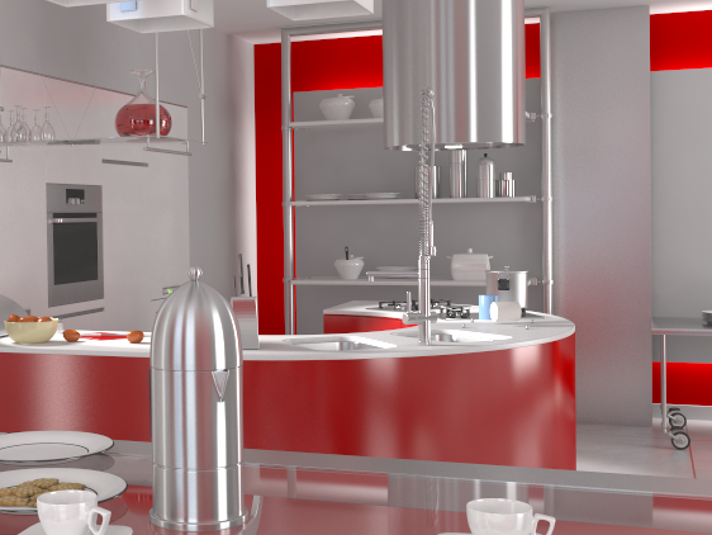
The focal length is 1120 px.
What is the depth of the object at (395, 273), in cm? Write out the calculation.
Edge pixels: (371, 272), (418, 272)
Physical span ≈ 31.2 cm
Span in the image = 418 - 371 = 47 px
Distance = focal length * physical span / span in the image = 1120 * 31.2 / 47 = 743.5 cm
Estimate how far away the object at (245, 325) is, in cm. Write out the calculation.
Edge pixels: (242, 295), (253, 349)
Physical span ≈ 19.5 cm
Span in the image = sqrt((253 - 242)^2 + (349 - 295)^2) = 55 px
Distance = focal length * physical span / span in the image = 1120 * 19.5 / 55 = 397.1 cm
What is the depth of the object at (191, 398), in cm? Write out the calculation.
Edge pixels: (197, 268), (195, 530)
Physical span ≈ 30.0 cm
Span in the image = sqrt((197 - 195)^2 + (530 - 268)^2) = 262 px
Distance = focal length * physical span / span in the image = 1120 * 30.0 / 262 = 128.2 cm
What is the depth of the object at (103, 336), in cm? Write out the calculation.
Edge pixels: (80, 335), (127, 335)
Physical span ≈ 18.3 cm
Span in the image = 127 - 80 = 47 px
Distance = focal length * physical span / span in the image = 1120 * 18.3 / 47 = 436.1 cm
